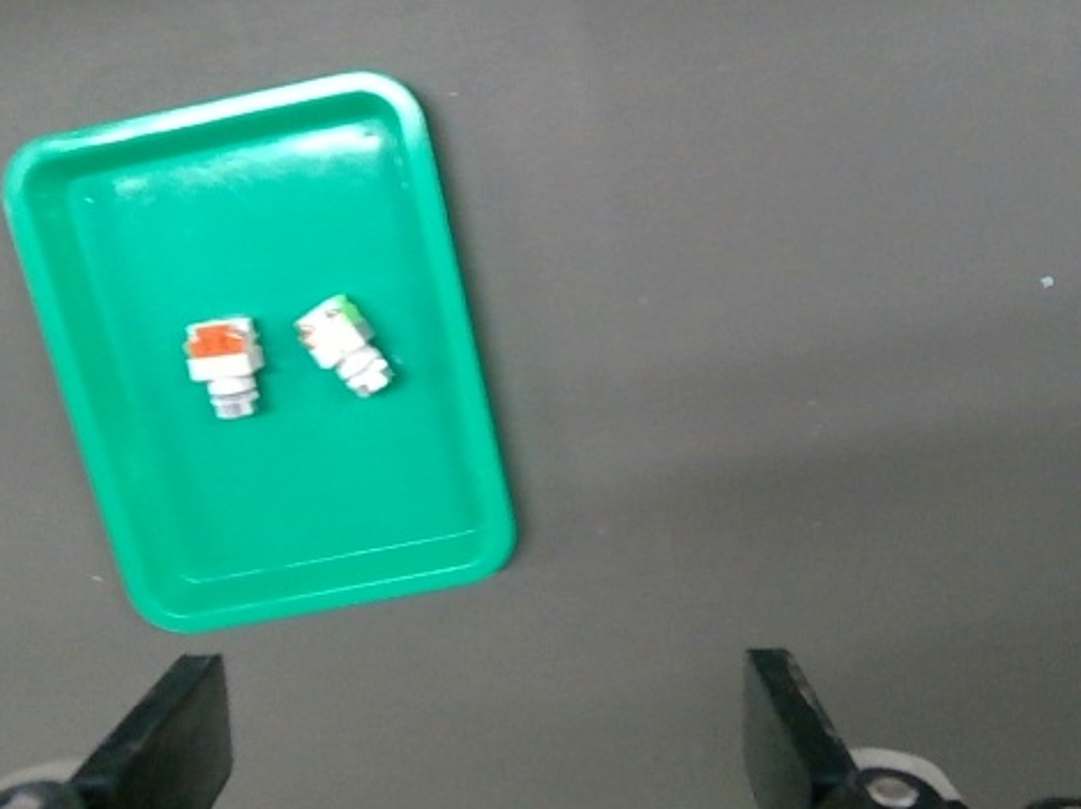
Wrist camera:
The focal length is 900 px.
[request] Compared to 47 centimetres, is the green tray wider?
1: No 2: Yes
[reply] 1
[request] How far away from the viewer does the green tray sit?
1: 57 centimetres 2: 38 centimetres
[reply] 1
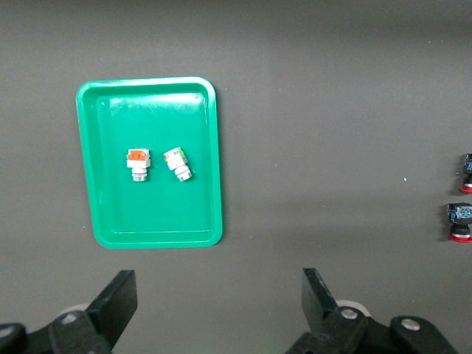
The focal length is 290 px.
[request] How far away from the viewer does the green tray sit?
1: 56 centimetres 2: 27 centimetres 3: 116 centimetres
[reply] 1
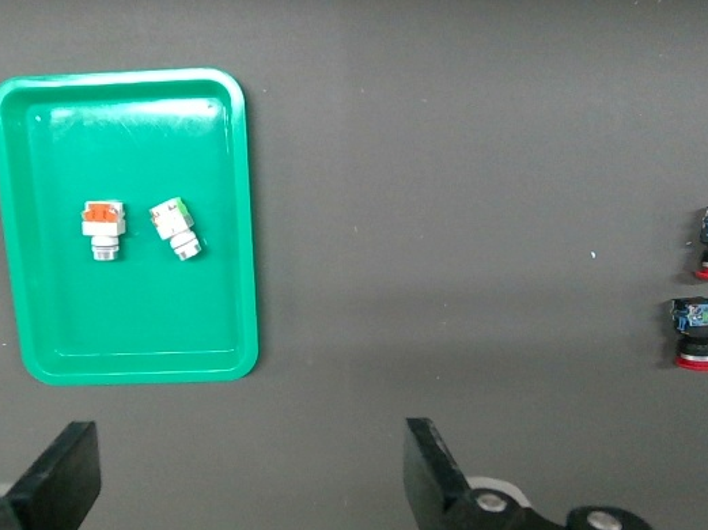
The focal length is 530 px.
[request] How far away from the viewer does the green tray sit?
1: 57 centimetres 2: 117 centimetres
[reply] 1
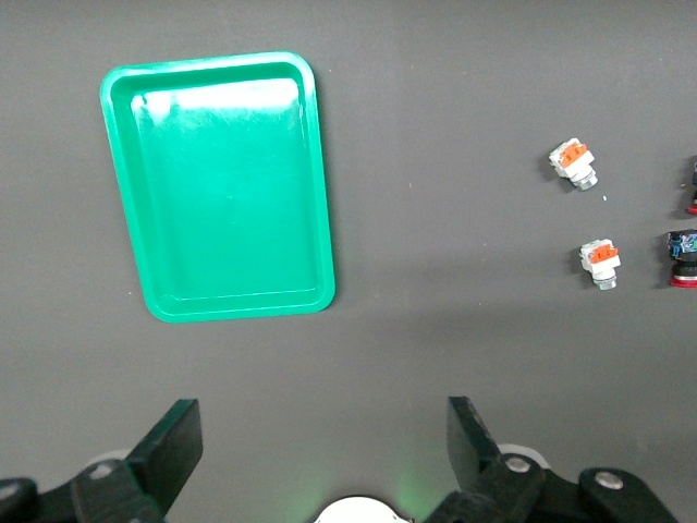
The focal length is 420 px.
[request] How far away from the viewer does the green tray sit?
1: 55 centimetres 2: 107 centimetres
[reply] 1
